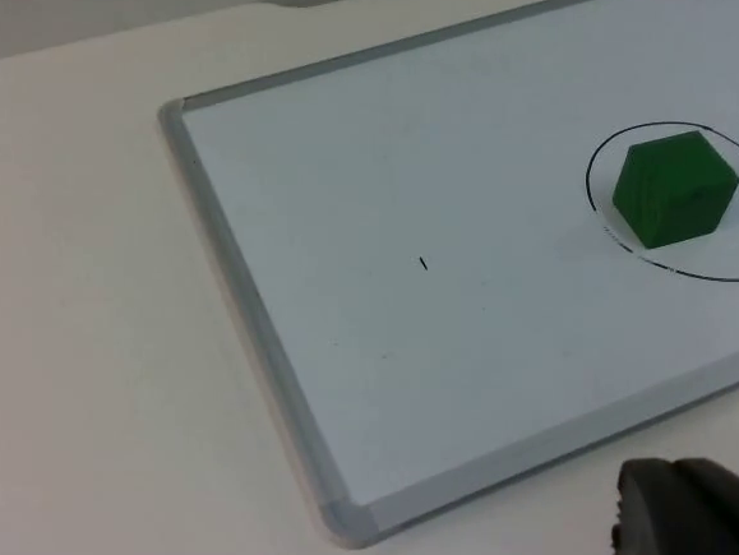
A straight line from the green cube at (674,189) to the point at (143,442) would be 14 inches long.
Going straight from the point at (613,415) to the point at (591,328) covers 2 inches.
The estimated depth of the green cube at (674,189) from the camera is 19 inches.
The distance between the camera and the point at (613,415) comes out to 17 inches.
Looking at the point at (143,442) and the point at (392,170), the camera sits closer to the point at (143,442).
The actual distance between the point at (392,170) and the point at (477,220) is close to 3 inches.
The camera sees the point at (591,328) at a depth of 18 inches.
